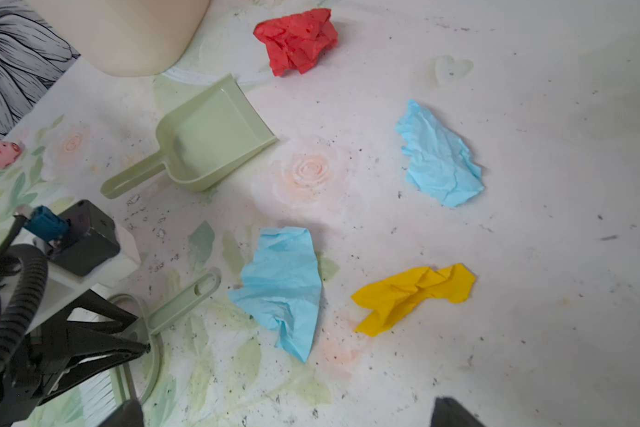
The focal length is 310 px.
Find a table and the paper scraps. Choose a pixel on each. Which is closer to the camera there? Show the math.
Table: pixel (573, 233), depth ≈ 21.0 cm
Paper scraps: pixel (281, 282), depth ≈ 25.7 cm
Comparison: 21.0 < 25.7
Closer: table
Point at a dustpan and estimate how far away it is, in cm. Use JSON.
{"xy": [210, 137], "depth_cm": 36.2}
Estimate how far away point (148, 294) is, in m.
0.310
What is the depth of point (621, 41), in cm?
24.8
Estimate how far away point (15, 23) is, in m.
0.514
